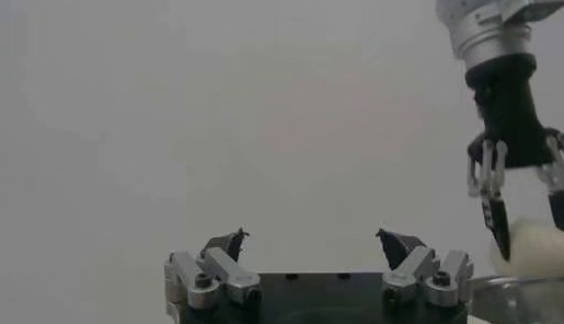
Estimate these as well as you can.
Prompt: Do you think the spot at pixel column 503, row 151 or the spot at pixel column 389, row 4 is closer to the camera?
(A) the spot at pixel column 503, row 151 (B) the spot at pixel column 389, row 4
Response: (A)

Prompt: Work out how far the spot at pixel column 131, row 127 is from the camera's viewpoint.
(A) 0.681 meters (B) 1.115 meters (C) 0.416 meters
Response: (A)

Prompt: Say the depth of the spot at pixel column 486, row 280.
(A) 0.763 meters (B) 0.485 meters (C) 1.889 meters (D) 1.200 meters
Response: (B)

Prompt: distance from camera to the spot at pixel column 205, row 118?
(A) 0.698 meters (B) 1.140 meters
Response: (A)

